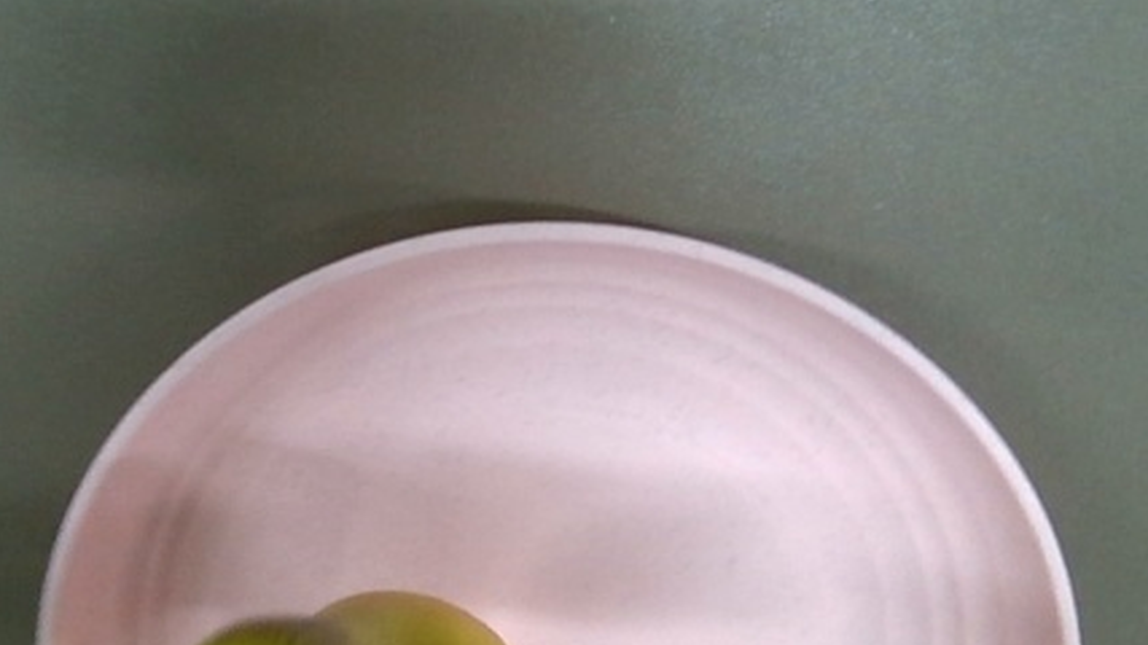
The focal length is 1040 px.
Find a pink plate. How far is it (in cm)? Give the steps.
Pixel: (732, 520)
Edge pixels: (79, 491), (1074, 616)
Span in the image = sqrt((1074 - 79)**2 + (616 - 491)**2) = 1003 px
Physical span ~ 18.3 cm
Depth = focal length * physical span / span in the image = 1040 * 18.3 / 1003 = 19.0 cm
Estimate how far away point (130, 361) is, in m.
0.21
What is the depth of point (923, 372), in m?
0.18
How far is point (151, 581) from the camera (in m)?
0.21
